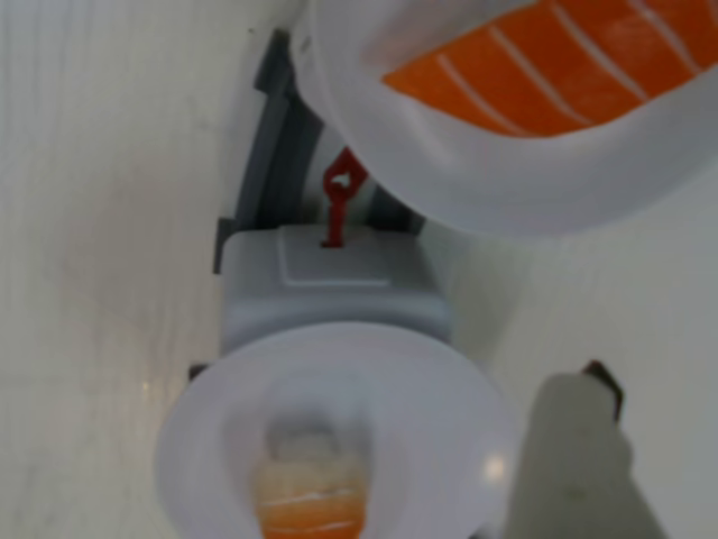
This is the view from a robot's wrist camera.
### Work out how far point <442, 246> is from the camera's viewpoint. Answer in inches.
10.5 inches

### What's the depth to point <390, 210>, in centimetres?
25.7 centimetres

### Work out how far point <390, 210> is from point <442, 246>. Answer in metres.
0.025 metres

